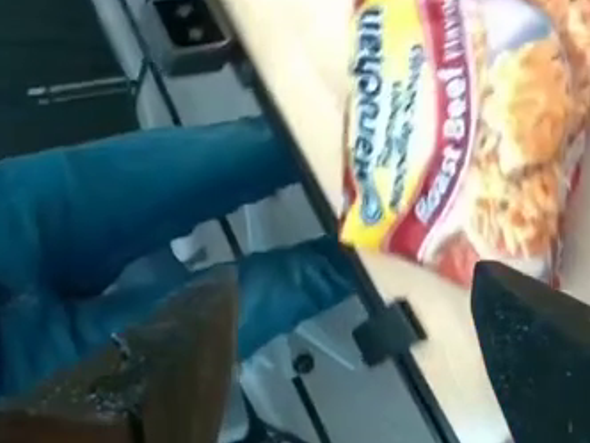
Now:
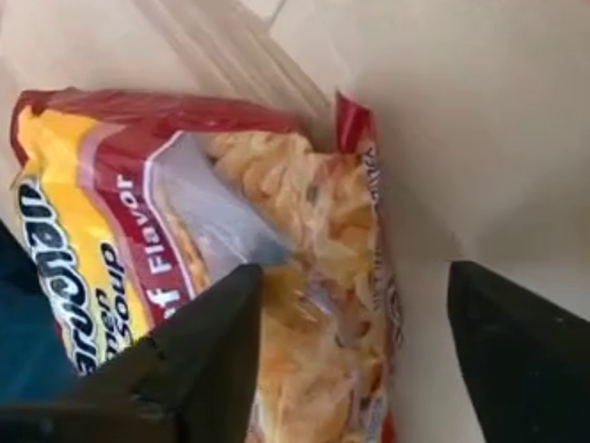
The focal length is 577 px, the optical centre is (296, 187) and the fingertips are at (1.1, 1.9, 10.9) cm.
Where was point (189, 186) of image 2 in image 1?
out of view
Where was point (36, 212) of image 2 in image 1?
[370, 27]
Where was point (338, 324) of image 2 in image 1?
[570, 76]
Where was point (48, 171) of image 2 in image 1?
out of view
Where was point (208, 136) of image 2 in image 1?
out of view
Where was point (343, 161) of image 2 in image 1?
out of view
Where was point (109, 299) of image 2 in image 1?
[402, 87]
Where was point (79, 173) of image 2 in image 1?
out of view
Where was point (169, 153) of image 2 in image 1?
out of view
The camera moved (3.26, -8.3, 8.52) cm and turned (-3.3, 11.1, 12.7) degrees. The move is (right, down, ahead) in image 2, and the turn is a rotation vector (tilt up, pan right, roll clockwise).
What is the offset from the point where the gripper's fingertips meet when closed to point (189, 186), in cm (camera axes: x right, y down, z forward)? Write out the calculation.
Same point in image 1: out of view, so can't triangulate
Estimated depth ≈ 10.8 cm
Right of the camera = (x − centre x) × depth ÷ focal length = (189 − 296) × 10.8 ÷ 577 = -2.0 cm
Down from the camera = (y − centre y) × depth ÷ focal length = (186 − 187) × 10.8 ÷ 577 = 0.0 cm
Offset = (right, down, depth) − fingertips = (-2.0, 0.0, 10.8) − (1.1, 1.9, 10.9) = (-3.1, -1.9, -0.1) cm
Between the fingers? maybe
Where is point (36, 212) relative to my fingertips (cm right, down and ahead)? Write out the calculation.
Same point in image 1: (370, 27)
Lens distortion: small
Corrected for the turn = (370, 27) rotated by (3.3, -11.1, -12.7) degrees = (218, -9)
Disparity in y = -9 − 212 = -221 px
Pixels from centre = -9 − 187 = -196 px
Depth = (focal length × move down − pixels from centre × move ahead) ÷ disparity = (577 × (-8.3) − (-196) × 8.52) ÷ (-221) = (-4789.1 − (-1669.92)) ÷ (-221) = -3119.18 ÷ (-221) = 14.1 cm
Right of the camera = (x − centre x) × depth ÷ focal length = (36 − 296) × 14.1 ÷ 577 = -6.4 cm
Down from the camera = (y − centre y) × depth ÷ focal length = (212 − 187) × 14.1 ÷ 577 = 0.6 cm
Offset = (right, down, depth) − fingertips = (-6.4, 0.6, 14.1) − (1.1, 1.9, 10.9) = (-7.5, -1.3, 3.2) cm
Between the fingers? no
